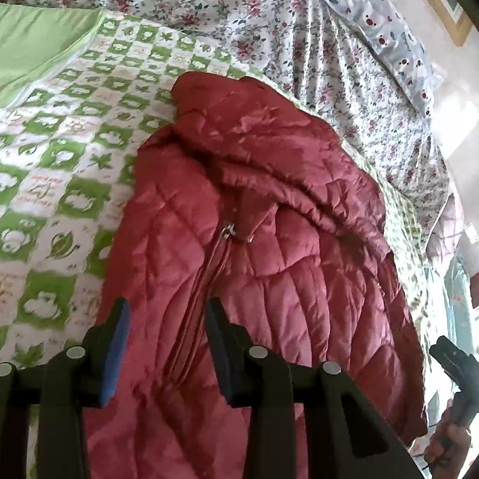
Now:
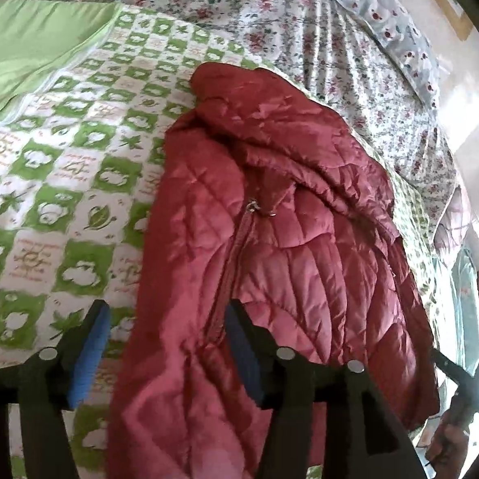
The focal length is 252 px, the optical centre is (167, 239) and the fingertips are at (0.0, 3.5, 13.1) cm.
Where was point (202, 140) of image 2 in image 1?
[177, 157]
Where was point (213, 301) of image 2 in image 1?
[176, 338]
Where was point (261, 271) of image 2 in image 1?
[232, 303]
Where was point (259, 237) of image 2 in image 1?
[232, 266]
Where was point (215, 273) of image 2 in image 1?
[179, 309]
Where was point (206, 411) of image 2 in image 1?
[161, 455]
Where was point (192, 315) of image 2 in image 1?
[148, 357]
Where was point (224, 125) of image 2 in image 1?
[201, 142]
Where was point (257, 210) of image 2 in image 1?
[233, 236]
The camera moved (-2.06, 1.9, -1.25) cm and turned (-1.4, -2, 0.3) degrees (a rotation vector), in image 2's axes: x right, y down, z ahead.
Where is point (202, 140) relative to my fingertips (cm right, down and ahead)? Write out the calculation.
Match in image 1: (177, 157)
Lens distortion: too large to triangulate
Estimated depth ≈ 25.2 cm
Right of the camera ≈ 3.8 cm
Down from the camera ≈ -10.6 cm
From the fingertips = (right, down, depth) - fingertips = (3.8, -10.6, 25.2) - (0.0, 3.5, 13.1) = (3.8, -14.1, 12.1) cm
Is that point where the fingertips would close? no
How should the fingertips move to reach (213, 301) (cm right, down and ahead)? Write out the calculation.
Match in image 1: (176, 338)
Lens distortion: too large to triangulate
Estimated depth ≈ 17.1 cm
Right of the camera ≈ 3.3 cm
Down from the camera ≈ 4.3 cm
From the fingertips = (right, down, depth) - fingertips = (3.3, 4.3, 17.1) - (0.0, 3.5, 13.1) = (3.3, 0.8, 4.0) cm
Is that point where the fingertips would close? no
